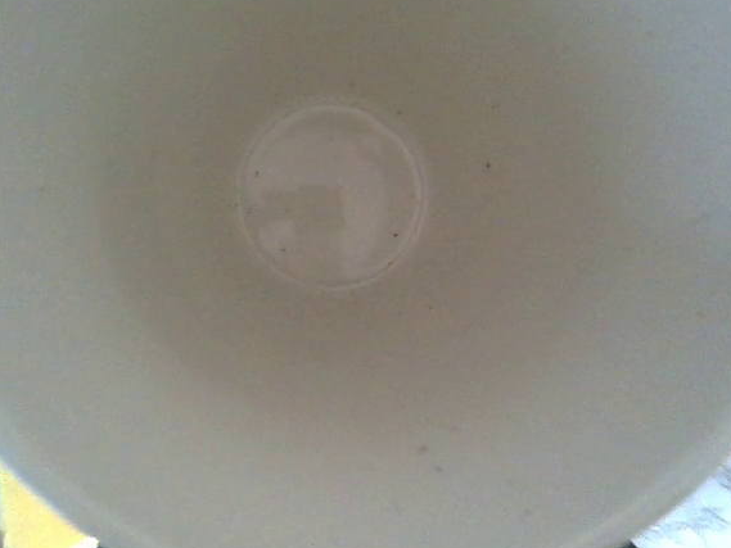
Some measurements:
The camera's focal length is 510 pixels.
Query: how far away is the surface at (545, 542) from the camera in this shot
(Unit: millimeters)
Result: 50 millimeters
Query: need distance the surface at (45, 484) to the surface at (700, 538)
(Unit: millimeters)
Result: 390 millimeters
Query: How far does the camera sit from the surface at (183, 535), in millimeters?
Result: 48 millimeters
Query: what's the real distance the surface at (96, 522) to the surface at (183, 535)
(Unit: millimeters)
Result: 8 millimeters
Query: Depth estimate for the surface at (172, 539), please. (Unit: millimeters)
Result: 47 millimeters
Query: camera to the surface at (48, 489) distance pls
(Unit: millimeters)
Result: 43 millimeters
